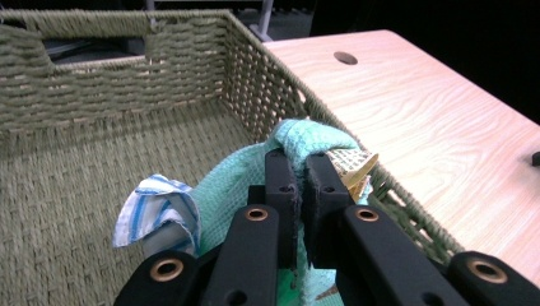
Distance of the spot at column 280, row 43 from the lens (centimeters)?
Around 51.8 centimeters.
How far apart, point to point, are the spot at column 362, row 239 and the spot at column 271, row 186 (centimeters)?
Around 3.0 centimeters.
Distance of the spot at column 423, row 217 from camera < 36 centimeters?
Yep.
